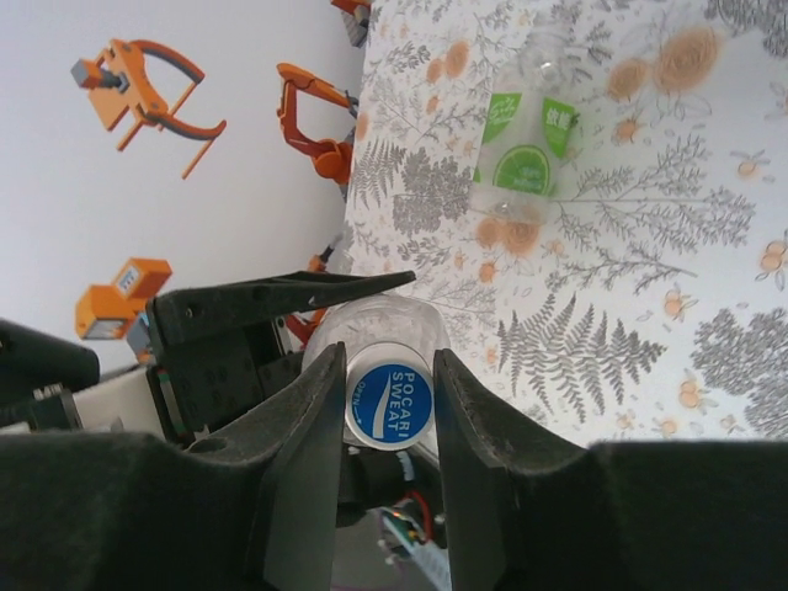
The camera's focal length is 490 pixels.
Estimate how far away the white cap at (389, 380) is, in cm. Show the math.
Actual size ≈ 3.2 cm
Edge pixels: (389, 342), (389, 450)
Size in the image = 450 - 342 = 108 px
Distance from the camera = focal length × actual size / size in the image = 490 × 3.2 / 108 = 14.5 cm
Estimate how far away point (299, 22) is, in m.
0.719
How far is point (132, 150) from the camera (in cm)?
64.0
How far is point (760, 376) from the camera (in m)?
0.277
